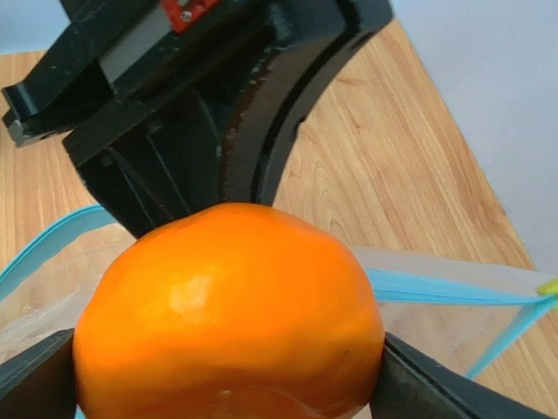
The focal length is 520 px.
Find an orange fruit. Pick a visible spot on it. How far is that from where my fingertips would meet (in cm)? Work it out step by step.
Where the fingertips would meet: at (217, 346), depth ~ 14.9 cm
Orange fruit: at (228, 339), depth ~ 10.6 cm
Forward = object depth - fingertip depth = 10.6 - 14.9 = -4.3 cm
Right of the fingertips ~ 0.2 cm
Down from the fingertips ~ -0.6 cm
Straight-line distance = sqrt(forward**2 + right**2 + down**2) = sqrt((-4.3)**2 + 0.2**2 + (-0.6)**2) = 4.3 cm
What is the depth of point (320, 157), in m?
0.467
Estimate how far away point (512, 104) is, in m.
0.417
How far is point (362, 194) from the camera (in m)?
0.449
